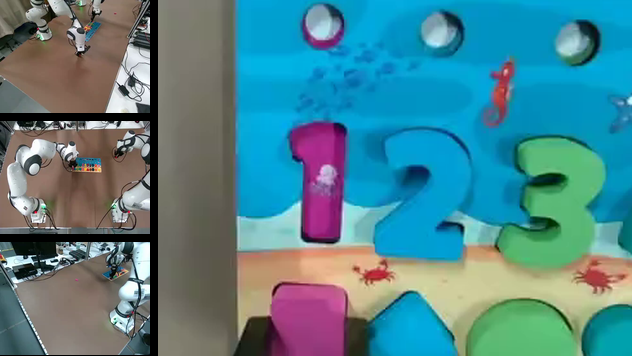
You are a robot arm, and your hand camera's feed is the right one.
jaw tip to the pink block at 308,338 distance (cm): 1.4
